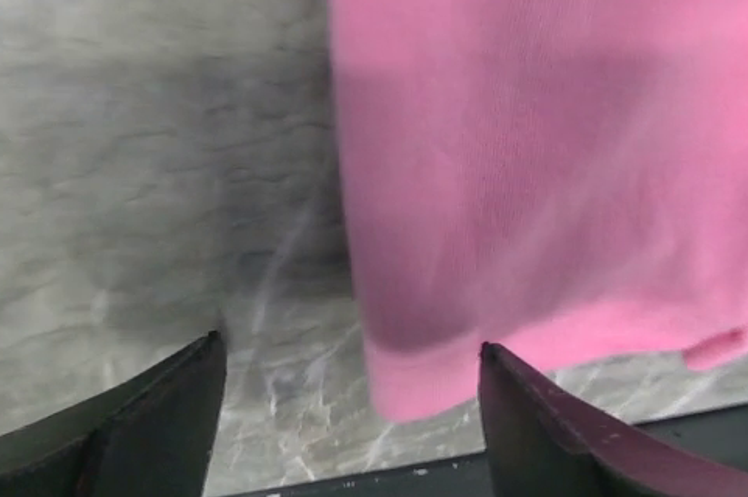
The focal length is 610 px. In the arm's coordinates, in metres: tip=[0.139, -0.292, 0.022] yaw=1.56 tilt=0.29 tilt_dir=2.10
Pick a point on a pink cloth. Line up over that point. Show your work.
Pink cloth: at (605, 104)
Spot straight below the gripper: (341, 320)
Gap right in the picture ≈ 0.052 m
Gap up in the picture ≈ 0.059 m
Picture right, in the arm's axes = (cos(yaw), sin(yaw)) = (cos(1.56), sin(1.56)) = (0.011, 1.000)
Picture up, in the arm's axes = (-sin(yaw), cos(yaw)) = (-1.000, 0.011)
Move = gap right × picture right + gap up × picture up = 0.052 × (0.011, 1.000) + 0.059 × (-1.000, 0.011) = (-0.058, 0.053) m
Goal = tip + move = (0.139, -0.292) + (-0.058, 0.053) = (0.081, -0.239) m
Length of the move = √((-0.058)² + 0.053²) = 0.079 m
Lined up already (within 0.02 m)? 0.079 ≥ 0.02, so no
